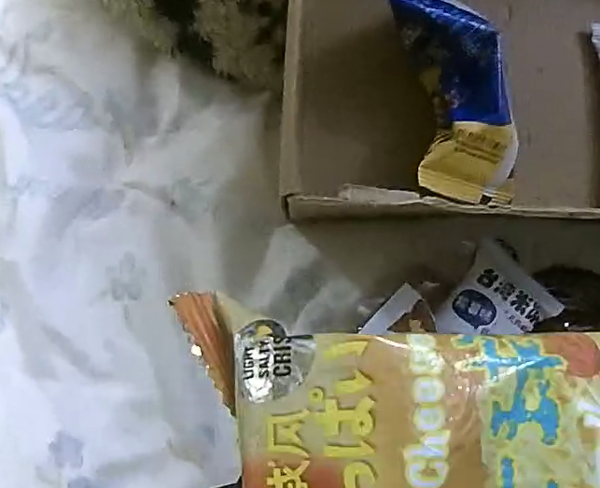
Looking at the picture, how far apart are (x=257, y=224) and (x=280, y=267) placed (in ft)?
0.073

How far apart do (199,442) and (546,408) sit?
0.535 ft

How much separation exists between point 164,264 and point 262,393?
16.4 centimetres

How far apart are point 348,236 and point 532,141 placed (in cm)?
10.5

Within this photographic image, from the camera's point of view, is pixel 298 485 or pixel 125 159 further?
pixel 125 159

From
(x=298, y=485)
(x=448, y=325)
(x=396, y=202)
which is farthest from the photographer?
(x=448, y=325)

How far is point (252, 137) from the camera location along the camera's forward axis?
10.44 inches

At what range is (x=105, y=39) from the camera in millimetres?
290

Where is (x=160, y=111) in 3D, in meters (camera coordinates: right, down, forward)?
(-0.071, -0.065, 0.277)

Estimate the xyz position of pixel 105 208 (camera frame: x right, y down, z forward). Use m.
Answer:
(-0.090, -0.017, 0.255)

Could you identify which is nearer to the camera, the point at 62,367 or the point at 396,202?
the point at 396,202

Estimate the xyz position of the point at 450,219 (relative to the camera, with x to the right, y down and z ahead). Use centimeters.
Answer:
(6.6, -1.1, 24.9)

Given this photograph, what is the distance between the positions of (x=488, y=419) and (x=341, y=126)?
0.197m

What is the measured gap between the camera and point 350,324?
0.234 m

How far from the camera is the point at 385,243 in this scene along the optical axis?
9.67 inches

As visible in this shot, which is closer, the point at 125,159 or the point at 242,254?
the point at 242,254

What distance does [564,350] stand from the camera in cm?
9.1

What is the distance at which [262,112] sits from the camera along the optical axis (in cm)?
27.0

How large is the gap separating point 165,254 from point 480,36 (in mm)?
157

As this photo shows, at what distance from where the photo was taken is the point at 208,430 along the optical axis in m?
0.218

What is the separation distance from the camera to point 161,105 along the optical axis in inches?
10.94

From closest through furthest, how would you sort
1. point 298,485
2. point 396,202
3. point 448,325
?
point 298,485, point 396,202, point 448,325

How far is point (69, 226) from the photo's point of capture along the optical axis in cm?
24.9
